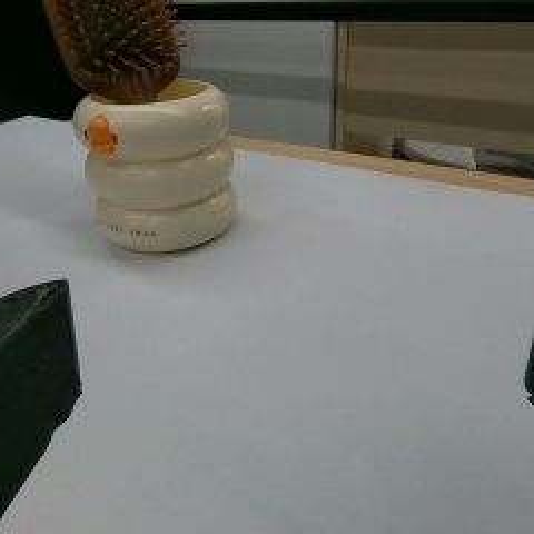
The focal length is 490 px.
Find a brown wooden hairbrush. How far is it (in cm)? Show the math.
Position in the image: (114, 34)
Opposite edges: (61, 52), (176, 52)
Size in pixels = 176 − 61 = 115 px
Real size ≈ 7.4 cm
Distance from the camera = focal length × real size ÷ size in pixels = 490 × 7.4 ÷ 115 = 31.5 cm
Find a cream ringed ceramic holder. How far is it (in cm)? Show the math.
Position in the image: (159, 163)
Opposite edges: (149, 104), (174, 250)
Size in pixels = √((174 − 149)² + (250 − 104)²) = 148 px
Real size ≈ 9.4 cm
Distance from the camera = focal length × real size ÷ size in pixels = 490 × 9.4 ÷ 148 = 31.1 cm
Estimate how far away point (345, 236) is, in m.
0.34
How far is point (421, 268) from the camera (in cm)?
30.3
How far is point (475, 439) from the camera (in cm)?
19.3
